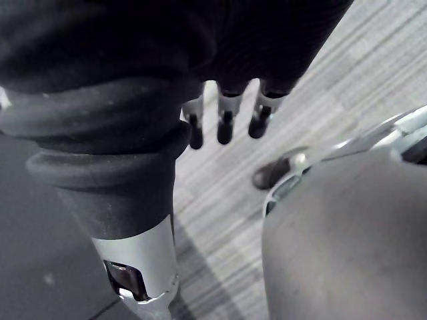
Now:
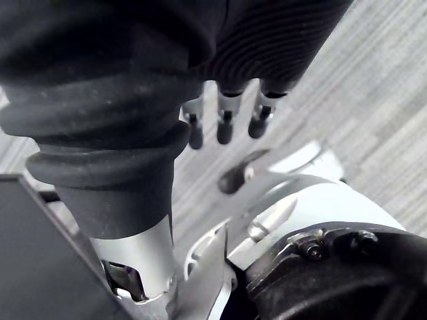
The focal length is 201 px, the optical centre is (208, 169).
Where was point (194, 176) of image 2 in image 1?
[228, 167]
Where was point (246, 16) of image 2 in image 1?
on the gripper
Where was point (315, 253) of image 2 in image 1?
moved
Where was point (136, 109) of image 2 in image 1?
on the gripper
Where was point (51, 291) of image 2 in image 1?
[86, 251]
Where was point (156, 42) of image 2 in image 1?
on the gripper
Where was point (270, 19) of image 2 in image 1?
on the gripper
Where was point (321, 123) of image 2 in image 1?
[374, 125]
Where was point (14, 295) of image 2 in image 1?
[53, 247]
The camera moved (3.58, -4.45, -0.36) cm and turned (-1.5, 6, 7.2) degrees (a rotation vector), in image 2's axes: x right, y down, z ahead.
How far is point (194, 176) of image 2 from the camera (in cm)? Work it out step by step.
Match in image 1: (228, 167)
Lens distortion: small
With the camera's turn undone = (228, 167) rotated by (1.5, -6, -7.2) degrees = (206, 161)
Shift in y = 161 - 176 = -15 px
Pixels from centre = 161 - 169 = -8 px
Depth = (focal length * move down - pixels from centre * move ahead) / shift = (201 * (-4.45) - (-8) * (-0.36)) / (-15) = (-894.45 - 2.88) / (-15) = -897.33 / (-15) = 59.8 cm
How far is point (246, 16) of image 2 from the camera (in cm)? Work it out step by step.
Match in image 1: it moves with the camera, so can't triangulate
Estimated depth ~ 6.0 cm
